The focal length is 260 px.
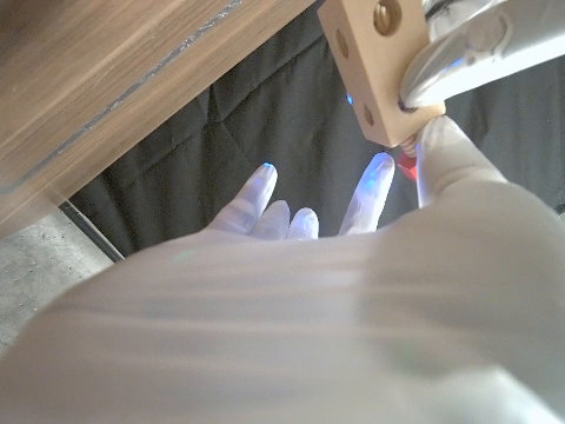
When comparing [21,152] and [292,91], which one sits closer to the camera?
[21,152]

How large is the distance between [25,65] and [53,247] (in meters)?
0.578

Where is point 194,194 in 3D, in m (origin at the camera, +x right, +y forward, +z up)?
(-0.199, 0.641, 0.036)

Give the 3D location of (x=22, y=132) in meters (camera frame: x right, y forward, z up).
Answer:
(-0.220, 0.259, 0.062)

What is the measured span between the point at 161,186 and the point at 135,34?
43.0 cm

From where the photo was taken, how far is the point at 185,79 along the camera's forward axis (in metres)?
0.422

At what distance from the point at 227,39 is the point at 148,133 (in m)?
0.274

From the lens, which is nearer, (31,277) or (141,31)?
(141,31)

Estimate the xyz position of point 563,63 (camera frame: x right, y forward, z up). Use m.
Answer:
(0.707, 0.583, 0.348)

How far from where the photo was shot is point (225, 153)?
61.2 centimetres

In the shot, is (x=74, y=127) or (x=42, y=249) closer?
(x=74, y=127)

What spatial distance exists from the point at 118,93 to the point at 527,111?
2.901 feet

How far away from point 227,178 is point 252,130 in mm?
118

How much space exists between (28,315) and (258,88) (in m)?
0.576

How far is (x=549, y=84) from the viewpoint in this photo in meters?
0.598

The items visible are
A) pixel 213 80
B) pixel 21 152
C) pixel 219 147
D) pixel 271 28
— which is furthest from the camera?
pixel 219 147

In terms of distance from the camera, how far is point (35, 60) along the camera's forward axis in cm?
19.1

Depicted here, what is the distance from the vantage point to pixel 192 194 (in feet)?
2.102

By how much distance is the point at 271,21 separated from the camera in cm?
44.5

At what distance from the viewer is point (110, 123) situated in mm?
376

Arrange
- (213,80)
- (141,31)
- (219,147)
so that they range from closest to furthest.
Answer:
(141,31) → (213,80) → (219,147)

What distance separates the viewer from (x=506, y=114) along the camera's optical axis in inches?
24.29

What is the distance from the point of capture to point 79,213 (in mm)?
641
